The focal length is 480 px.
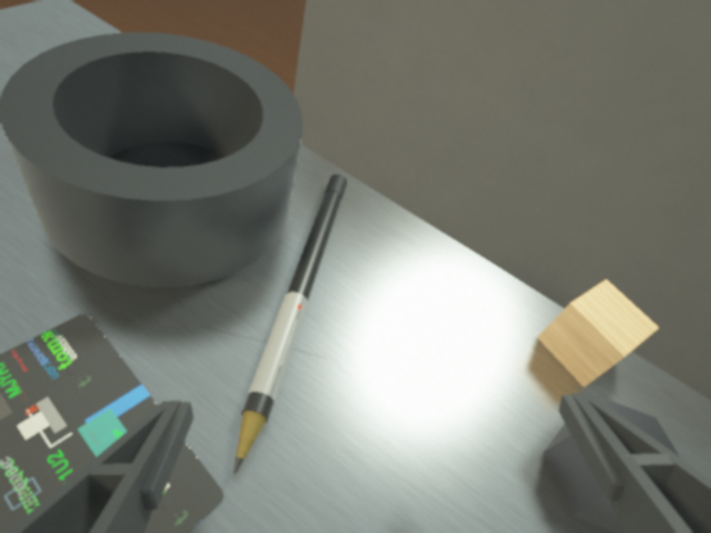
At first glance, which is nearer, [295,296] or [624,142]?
[295,296]

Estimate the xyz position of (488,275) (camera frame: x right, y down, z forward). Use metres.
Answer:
(0.065, 0.004, 0.235)

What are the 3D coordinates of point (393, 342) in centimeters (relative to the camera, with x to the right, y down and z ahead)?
(1.6, 3.1, 19.9)

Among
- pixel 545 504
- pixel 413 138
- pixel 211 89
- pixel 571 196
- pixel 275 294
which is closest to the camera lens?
pixel 545 504

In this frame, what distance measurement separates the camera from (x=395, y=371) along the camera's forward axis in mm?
190

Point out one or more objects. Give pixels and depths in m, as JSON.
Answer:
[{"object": "pen", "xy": [288, 321], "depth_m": 0.182}, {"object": "block", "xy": [596, 332], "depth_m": 0.191}, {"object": "card", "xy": [75, 419], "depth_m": 0.153}]

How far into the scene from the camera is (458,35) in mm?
473

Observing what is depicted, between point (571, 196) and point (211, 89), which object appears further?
point (571, 196)

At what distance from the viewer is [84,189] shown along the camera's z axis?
152 mm

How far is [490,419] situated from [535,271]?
1.424ft

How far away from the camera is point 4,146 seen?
21.8 centimetres

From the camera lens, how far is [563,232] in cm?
53.3

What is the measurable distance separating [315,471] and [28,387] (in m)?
0.098

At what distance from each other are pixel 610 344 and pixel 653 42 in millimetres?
328

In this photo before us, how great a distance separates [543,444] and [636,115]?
1.194 ft

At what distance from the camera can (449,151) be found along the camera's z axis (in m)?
0.554

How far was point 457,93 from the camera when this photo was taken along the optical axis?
0.508 m

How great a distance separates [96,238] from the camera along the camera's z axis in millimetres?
169
